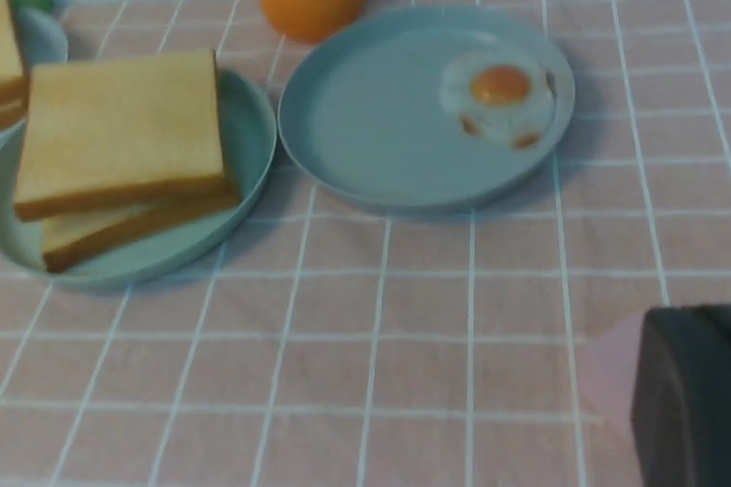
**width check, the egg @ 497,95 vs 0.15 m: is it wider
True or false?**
false

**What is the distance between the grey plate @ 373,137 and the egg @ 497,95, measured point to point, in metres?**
roughly 0.082 m

